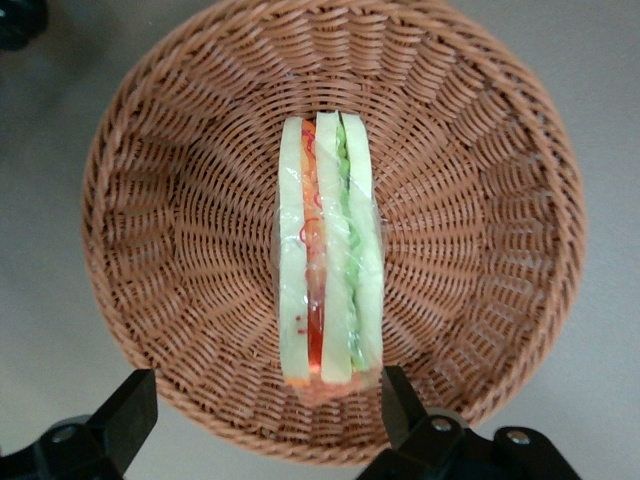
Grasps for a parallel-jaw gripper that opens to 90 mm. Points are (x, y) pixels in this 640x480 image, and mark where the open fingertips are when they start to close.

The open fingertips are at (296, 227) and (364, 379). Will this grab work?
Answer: No

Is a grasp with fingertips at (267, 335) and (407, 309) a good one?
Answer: Yes

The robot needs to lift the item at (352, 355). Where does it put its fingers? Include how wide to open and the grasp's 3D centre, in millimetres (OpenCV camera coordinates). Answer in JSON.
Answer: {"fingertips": [[250, 243], [412, 248]], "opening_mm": 84, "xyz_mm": [4, 1, 200]}

